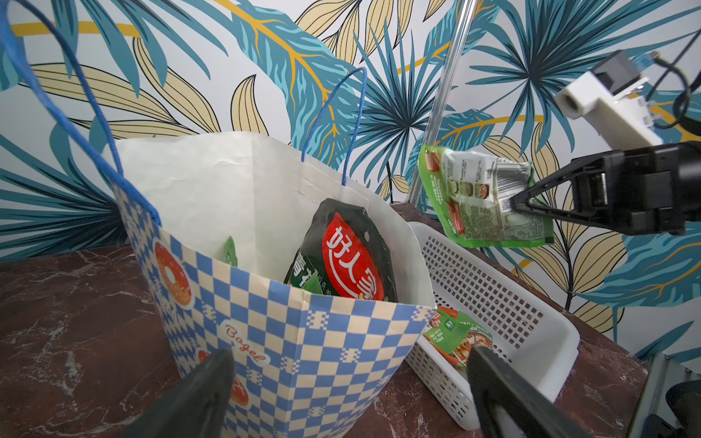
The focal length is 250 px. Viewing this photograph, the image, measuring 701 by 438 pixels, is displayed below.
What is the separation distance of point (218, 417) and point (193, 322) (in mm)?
104

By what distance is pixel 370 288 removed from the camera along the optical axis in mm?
228

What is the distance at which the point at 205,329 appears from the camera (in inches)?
6.44

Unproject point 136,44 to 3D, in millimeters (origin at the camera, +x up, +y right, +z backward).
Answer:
(285, -375, -429)

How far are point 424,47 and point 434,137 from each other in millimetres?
280

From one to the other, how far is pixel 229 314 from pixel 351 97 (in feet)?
2.209

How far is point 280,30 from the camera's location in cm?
54.0

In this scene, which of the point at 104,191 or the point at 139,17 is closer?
the point at 139,17

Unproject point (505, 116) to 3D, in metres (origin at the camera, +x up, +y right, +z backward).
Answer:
(0.278, 0.454, -0.715)

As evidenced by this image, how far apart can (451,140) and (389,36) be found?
381mm

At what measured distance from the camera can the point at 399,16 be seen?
0.675m

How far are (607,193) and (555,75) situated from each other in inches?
22.06

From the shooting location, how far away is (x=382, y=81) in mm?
736

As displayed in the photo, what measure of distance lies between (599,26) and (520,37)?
0.542ft

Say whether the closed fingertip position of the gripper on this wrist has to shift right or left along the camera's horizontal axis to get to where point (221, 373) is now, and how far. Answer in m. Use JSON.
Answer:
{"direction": "left", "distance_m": 0.045}

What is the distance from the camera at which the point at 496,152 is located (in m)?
0.748

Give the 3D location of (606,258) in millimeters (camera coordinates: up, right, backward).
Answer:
(-91, 605, -578)

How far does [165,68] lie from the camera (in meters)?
0.463

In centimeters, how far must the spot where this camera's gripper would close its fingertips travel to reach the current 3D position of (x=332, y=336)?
5.0

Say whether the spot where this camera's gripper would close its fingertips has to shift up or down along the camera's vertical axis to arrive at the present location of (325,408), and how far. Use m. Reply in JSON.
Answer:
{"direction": "down", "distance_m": 0.074}

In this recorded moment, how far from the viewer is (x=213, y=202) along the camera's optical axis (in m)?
0.354

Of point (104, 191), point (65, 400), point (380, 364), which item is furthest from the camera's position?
point (104, 191)

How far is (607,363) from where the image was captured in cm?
48.1

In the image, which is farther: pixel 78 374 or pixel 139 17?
pixel 139 17

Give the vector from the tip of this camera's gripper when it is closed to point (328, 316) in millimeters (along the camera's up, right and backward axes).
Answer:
(-1, -12, -40)

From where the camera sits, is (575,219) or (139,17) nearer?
(575,219)

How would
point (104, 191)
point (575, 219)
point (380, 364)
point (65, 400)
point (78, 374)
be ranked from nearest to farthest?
point (380, 364) < point (575, 219) < point (65, 400) < point (78, 374) < point (104, 191)
